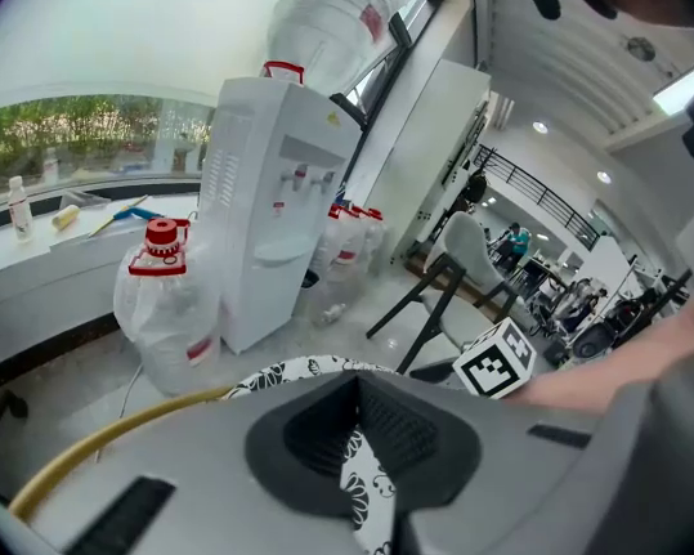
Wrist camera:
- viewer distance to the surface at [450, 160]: 1.216 meters.
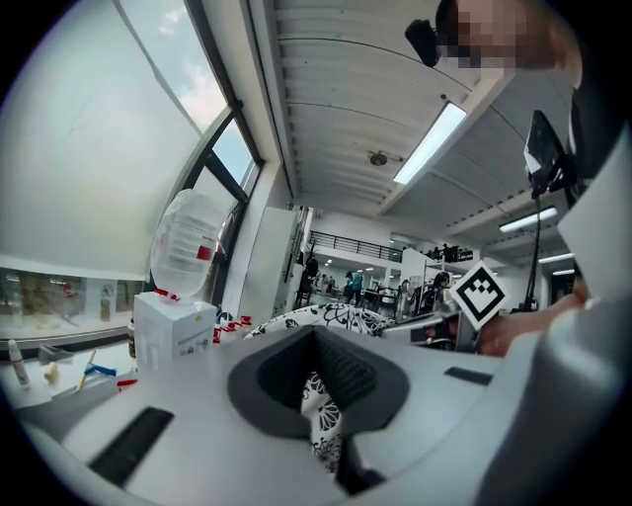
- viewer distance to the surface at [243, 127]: 1.287 meters.
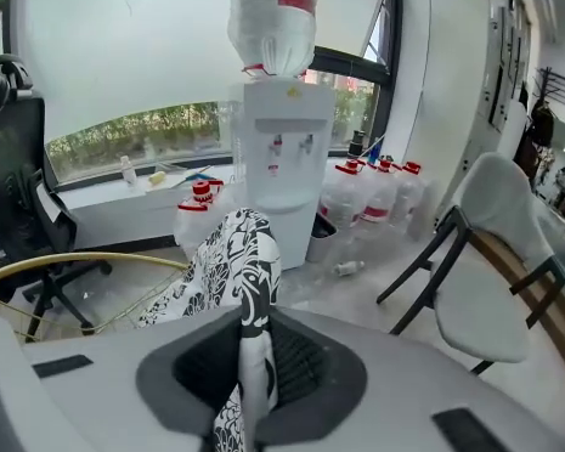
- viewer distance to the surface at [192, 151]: 1.073 meters.
